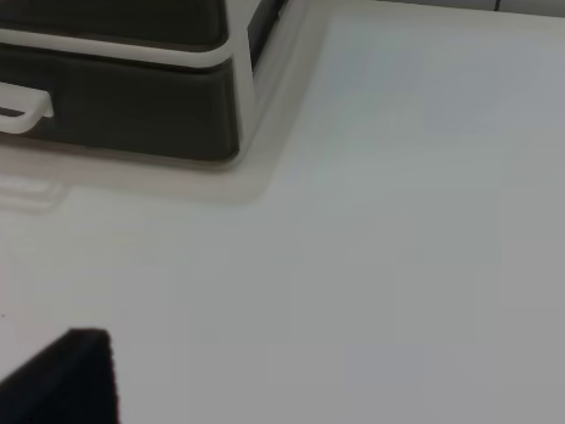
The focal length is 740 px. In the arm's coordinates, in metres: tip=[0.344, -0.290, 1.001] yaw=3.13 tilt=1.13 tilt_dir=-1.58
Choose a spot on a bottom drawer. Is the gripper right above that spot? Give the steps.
Bottom drawer: at (148, 108)
Spot straight below the gripper: below the image
Error right in the image ≈ -0.117 m
Error up in the image ≈ 0.292 m
Image right, in the arm's axes = (cos(yaw), sin(yaw)) = (cos(3.13), sin(3.13)) = (-1.000, 0.012)
Image up, in the arm's axes = (-sin(yaw), cos(yaw)) = (-0.012, -1.000)
Move = error right · image right + error up · image up = -0.117 · (-1.000, 0.012) + 0.292 · (-0.012, -1.000) = (0.113, -0.293) m
Target = tip + move = (0.344, -0.290) + (0.113, -0.293) = (0.457, -0.583) m
Distance to move = √(0.113² + (-0.293)²) = 0.314 m
Lined up (within 0.02 m)? 0.314 ≥ 0.02, so no
